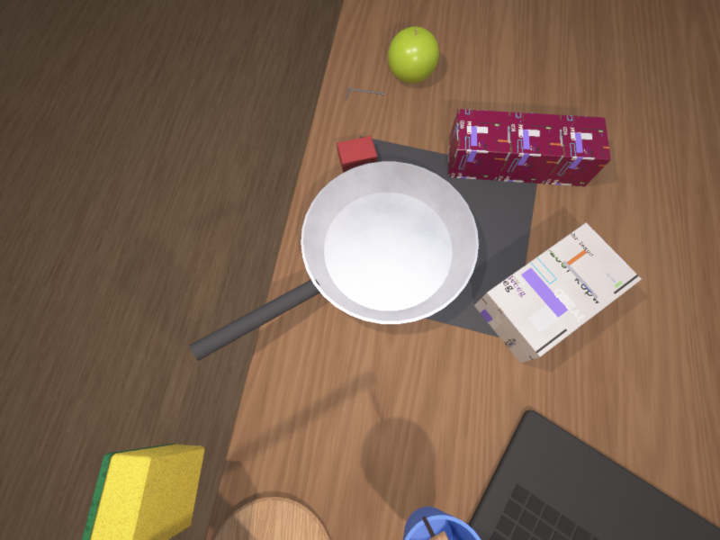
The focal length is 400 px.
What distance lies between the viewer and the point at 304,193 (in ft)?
2.03

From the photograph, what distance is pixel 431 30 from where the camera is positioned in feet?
2.38

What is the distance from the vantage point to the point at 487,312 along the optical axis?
0.52 m

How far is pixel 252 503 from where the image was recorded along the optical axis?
1.527 ft

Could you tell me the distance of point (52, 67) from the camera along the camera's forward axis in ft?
6.44

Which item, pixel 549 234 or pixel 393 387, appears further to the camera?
pixel 549 234

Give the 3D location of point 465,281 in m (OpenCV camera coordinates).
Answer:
(0.137, 0.015, 0.516)

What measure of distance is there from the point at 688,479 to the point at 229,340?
22.64 inches

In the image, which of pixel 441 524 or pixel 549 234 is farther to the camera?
pixel 549 234

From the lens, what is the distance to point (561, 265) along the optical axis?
49.8 centimetres

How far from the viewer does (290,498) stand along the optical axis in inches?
18.63

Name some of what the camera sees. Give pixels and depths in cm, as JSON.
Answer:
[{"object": "pan", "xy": [376, 250], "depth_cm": 57.7}, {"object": "sponge", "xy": [145, 493], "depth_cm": 31.2}, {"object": "box", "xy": [527, 147], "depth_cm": 55.2}]

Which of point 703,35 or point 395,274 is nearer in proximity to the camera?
point 395,274

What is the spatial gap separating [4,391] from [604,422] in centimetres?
187.7

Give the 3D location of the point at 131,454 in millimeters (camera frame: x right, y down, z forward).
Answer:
(-183, 149, 319)

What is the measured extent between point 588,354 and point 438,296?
0.690 ft

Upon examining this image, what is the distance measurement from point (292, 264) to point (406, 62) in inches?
14.39

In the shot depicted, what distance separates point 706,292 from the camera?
55.1cm
